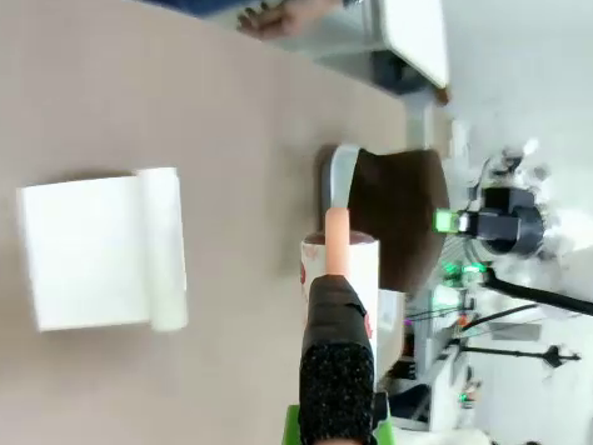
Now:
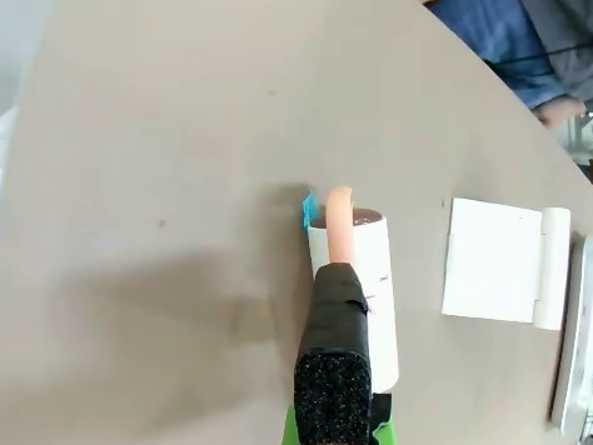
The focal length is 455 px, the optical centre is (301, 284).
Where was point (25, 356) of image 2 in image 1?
out of view
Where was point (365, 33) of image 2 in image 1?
out of view
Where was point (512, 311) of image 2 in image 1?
[119, 311]
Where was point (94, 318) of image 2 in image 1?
out of view
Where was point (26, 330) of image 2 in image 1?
out of view
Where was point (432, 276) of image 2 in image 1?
[6, 291]
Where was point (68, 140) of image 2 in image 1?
out of view
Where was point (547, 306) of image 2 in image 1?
[155, 301]
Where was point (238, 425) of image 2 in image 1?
out of view
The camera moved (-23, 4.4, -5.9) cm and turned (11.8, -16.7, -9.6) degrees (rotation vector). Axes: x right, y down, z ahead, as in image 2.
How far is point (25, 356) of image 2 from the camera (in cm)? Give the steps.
Same point in image 1: out of view, so can't triangulate
Estimated depth ≈ 16.7 cm
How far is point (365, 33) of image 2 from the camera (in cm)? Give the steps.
Same point in image 1: out of view, so can't triangulate
Estimated depth ≈ 28.9 cm
